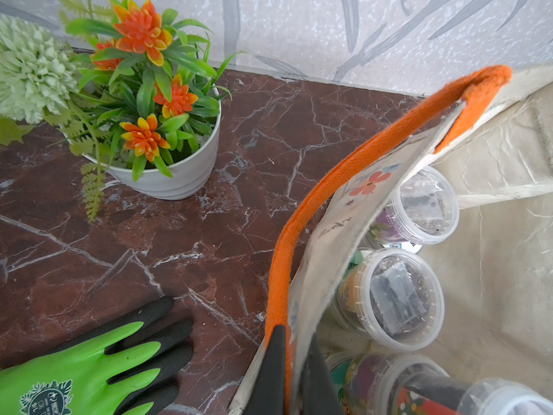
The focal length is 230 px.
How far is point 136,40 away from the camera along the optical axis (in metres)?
0.139

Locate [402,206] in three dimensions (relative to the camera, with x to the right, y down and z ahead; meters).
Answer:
(0.108, -0.001, 0.191)

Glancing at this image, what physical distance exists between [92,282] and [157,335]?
9.6 centimetres

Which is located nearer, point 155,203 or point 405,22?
point 155,203

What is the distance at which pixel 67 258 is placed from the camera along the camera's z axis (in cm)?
27.4

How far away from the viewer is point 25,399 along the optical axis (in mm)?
220

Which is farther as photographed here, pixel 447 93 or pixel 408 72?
pixel 408 72

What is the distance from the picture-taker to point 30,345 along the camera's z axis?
247mm

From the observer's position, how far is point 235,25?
36.2cm

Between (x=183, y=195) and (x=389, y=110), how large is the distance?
0.394 meters

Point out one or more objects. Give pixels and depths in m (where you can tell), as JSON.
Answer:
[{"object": "orange strap", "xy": [320, 198]}, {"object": "white flower pot", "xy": [178, 173], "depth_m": 0.219}]

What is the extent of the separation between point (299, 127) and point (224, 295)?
26.4 cm

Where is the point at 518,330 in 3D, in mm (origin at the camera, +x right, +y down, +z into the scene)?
(232, 110, 205)

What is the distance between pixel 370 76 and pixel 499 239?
1.176 ft

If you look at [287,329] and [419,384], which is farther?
[419,384]

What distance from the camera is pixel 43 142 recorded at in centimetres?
30.7

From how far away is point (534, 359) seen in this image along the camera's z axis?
190 mm

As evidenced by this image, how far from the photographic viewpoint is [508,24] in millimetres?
365
